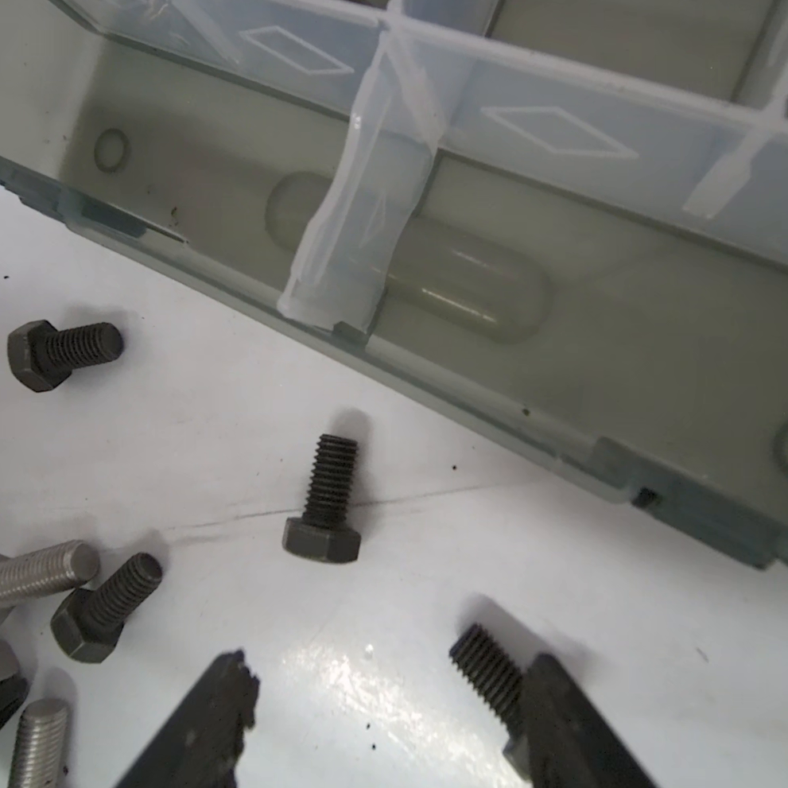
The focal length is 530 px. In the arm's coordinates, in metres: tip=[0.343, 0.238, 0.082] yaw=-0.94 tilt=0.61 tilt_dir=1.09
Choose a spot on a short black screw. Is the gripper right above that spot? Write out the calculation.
Short black screw: pixel (487, 672)
Spot straight below the gripper: (443, 573)
Gap right in the picture ≈ 0.014 m
Gap up in the picture ≈ -0.020 m
Picture right, in the arm's axes = (cos(yaw), sin(yaw)) = (cos(-0.94), sin(-0.94)) = (0.590, -0.808)
Picture up, in the arm's axes = (-sin(yaw), cos(yaw)) = (0.808, 0.590)
Move = gap right × picture right + gap up × picture up = 0.014 × (0.590, -0.808) + (-0.020) × (0.808, 0.590) = (-0.008, -0.023) m
New position = tip + move = (0.343, 0.238) + (-0.008, -0.023) = (0.335, 0.215) m
Distance to move = √((-0.008)² + (-0.023)²) = 0.024 m
Lined up (within 0.02 m)? 0.024 ≥ 0.02, so no
